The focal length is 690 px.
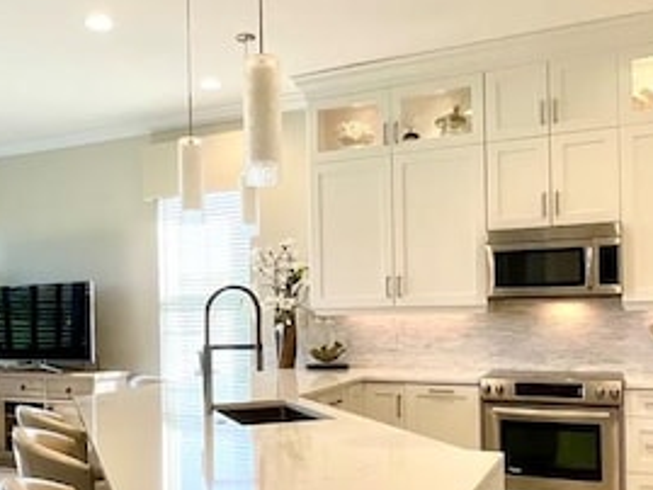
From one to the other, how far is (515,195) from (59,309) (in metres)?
4.03

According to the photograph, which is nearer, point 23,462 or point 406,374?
point 23,462

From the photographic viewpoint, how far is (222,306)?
5731 millimetres

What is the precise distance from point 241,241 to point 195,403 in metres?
2.75

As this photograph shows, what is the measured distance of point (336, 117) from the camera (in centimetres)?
516

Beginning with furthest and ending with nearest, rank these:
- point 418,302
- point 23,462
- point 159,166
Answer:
point 159,166
point 418,302
point 23,462

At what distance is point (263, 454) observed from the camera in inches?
78.1

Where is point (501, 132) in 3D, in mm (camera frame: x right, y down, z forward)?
(1067, -673, 4582)

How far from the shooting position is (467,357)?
4895mm

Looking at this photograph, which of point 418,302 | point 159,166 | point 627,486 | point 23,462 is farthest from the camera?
point 159,166

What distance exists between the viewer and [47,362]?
612 centimetres

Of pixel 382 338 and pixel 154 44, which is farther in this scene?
pixel 382 338

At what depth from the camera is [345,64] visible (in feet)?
15.9

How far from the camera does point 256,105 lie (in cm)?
248

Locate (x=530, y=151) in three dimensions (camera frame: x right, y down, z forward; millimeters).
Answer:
(1228, -541, 4507)

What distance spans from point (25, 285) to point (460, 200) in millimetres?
4251

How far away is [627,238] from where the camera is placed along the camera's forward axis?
14.0 ft

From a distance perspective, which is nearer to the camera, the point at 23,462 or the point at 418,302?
the point at 23,462

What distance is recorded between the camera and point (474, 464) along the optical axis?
187cm

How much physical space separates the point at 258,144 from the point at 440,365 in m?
2.93

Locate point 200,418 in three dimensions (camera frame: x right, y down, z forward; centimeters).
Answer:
(-51, 70, 265)

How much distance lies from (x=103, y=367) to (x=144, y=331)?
0.59m

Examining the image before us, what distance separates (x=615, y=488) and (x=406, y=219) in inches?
81.2
